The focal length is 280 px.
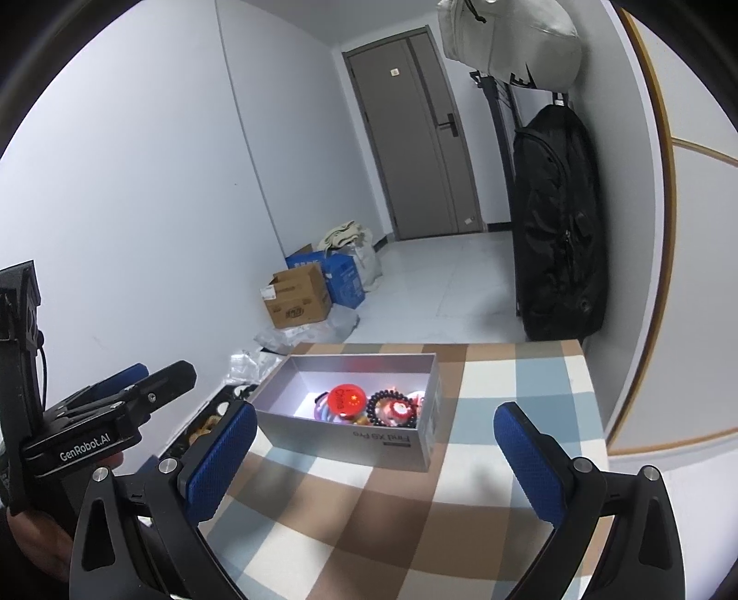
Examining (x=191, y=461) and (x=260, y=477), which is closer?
(x=191, y=461)

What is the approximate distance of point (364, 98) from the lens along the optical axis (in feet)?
6.683

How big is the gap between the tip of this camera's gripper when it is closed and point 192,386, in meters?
0.118

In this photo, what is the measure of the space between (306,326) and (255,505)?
1059 millimetres

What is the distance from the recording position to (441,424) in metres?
0.272

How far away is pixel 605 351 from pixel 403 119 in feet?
8.105

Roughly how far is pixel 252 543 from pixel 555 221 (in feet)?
1.845

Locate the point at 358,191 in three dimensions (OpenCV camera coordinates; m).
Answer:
(-0.153, -1.093, 2.240)

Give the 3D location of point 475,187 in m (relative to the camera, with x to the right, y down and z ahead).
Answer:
(0.863, -1.162, 2.177)

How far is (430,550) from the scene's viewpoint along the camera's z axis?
15.8 centimetres

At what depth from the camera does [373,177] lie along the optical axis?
2.426 m

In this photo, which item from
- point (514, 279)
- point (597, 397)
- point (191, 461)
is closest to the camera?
point (191, 461)

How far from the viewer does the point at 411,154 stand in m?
2.221

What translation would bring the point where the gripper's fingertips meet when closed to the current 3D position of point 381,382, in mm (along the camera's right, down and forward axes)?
(4, 33, 188)

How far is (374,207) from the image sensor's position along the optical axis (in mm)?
2501

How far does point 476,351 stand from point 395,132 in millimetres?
2491

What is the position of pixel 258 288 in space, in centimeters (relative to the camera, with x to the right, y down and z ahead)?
(-57.6, -15.6, 130.4)

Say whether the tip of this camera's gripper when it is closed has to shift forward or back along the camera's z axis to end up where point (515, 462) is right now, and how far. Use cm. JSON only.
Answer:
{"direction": "back", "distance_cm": 4.8}

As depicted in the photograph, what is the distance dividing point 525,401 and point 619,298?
28.1 centimetres

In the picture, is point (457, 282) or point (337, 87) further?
point (337, 87)

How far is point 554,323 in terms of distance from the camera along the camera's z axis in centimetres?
44.7

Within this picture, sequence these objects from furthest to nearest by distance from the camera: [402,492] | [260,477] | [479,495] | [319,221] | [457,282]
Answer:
1. [319,221]
2. [457,282]
3. [260,477]
4. [402,492]
5. [479,495]

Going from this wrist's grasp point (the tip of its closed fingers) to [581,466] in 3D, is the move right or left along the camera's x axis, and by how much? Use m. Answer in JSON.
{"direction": "right", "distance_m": 0.057}

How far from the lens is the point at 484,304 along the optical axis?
4.230 feet

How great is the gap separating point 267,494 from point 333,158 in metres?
2.192

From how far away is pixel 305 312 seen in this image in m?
1.253

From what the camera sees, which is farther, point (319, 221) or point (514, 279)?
point (319, 221)
